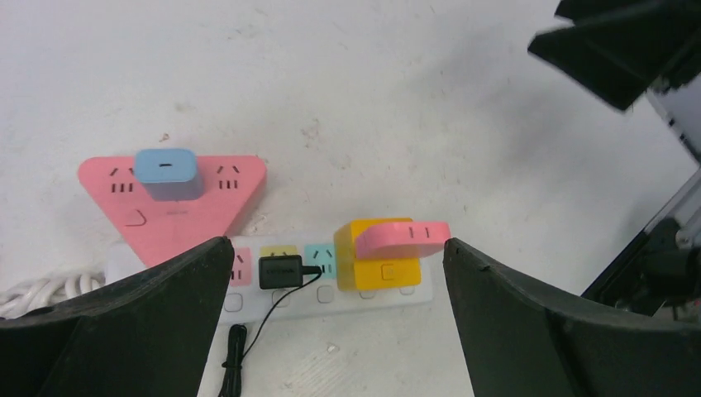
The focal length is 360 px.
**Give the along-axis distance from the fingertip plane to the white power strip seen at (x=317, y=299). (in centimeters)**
Around 6.1 cm forward.

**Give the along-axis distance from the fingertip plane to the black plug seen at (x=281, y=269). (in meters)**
Around 0.058 m to go.

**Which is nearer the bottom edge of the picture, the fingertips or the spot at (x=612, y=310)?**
The spot at (x=612, y=310) is nearer the bottom of the picture than the fingertips.

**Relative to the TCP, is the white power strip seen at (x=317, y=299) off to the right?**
nope

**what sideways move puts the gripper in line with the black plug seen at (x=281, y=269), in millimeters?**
Just about 49 mm to the left.

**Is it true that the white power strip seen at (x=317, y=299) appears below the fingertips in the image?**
Yep.

